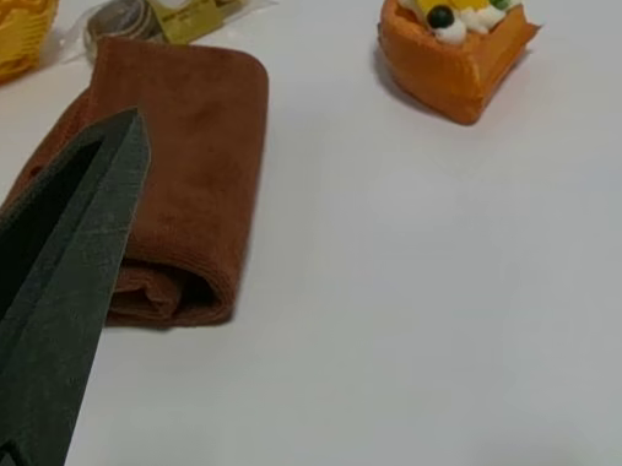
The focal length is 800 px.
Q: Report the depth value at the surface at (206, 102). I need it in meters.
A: 0.358 m.
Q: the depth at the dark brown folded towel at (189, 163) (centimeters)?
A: 32.0 cm.
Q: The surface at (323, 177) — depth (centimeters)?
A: 36.6 cm.
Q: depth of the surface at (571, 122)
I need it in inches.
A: 14.8 in.
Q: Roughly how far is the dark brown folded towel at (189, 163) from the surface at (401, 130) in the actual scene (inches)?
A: 4.6 in.
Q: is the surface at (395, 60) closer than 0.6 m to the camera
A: Yes.
